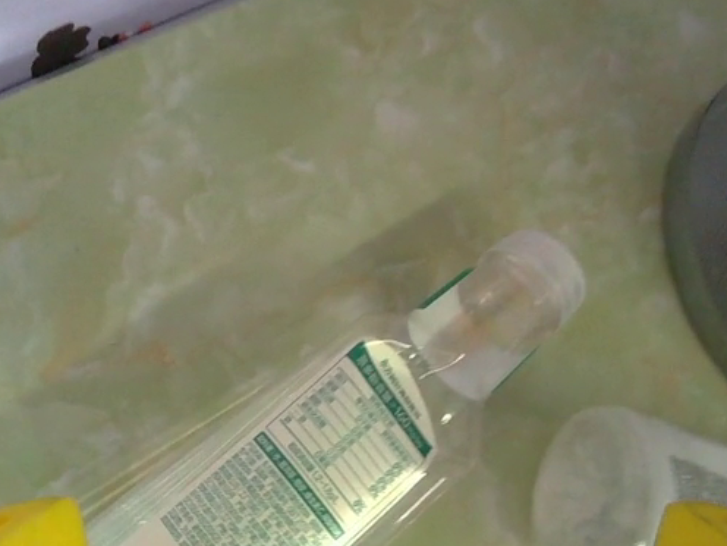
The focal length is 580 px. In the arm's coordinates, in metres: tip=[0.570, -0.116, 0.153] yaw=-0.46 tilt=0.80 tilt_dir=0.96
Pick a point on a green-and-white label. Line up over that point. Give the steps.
Green-and-white label: pixel (236, 543)
Going straight down, the gripper lands at: (329, 486)
Offset right in the picture ≈ -0.024 m
Offset up in the picture ≈ -0.015 m
Picture right, in the arm's axes = (cos(yaw), sin(yaw)) = (cos(-0.46), sin(-0.46)) = (0.896, -0.444)
Picture up, in the arm's axes = (-sin(yaw), cos(yaw)) = (0.444, 0.896)
Move = offset right × picture right + offset up × picture up = -0.024 × (0.896, -0.444) + (-0.015) × (0.444, 0.896) = (-0.028, -0.003) m
Goal = tip + move = (0.570, -0.116) + (-0.028, -0.003) = (0.542, -0.119) m
Distance to move = √((-0.028)² + (-0.003)²) = 0.028 m
Lined up to begin with (within 0.02 m)? 0.028 ≥ 0.02, so no
